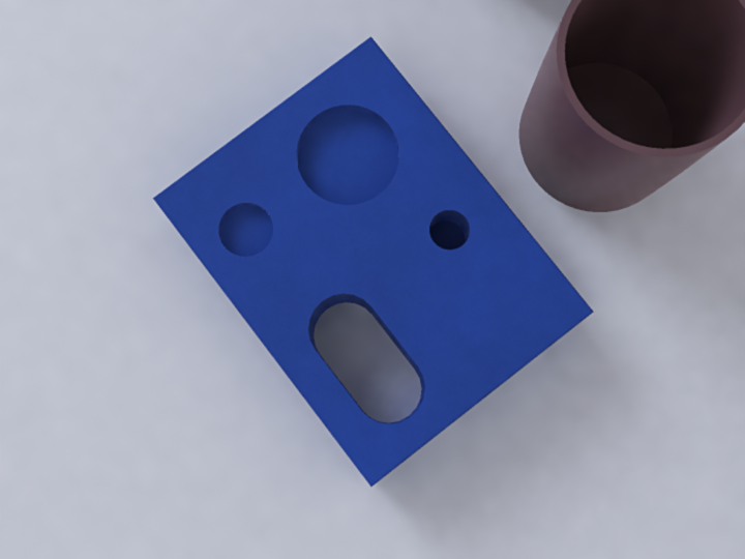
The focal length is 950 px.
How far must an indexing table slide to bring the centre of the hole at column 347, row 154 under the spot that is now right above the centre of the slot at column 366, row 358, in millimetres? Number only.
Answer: 63
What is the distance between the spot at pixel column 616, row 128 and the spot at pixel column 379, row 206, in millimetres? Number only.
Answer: 87
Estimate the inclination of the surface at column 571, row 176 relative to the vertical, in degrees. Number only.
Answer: 1
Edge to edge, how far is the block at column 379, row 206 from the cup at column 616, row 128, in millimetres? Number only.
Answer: 18
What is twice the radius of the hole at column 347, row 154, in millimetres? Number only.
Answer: 32
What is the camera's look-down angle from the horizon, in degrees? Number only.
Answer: 82
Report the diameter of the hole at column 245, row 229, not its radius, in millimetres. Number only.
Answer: 17
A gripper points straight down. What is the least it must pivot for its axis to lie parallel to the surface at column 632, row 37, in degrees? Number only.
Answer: 1
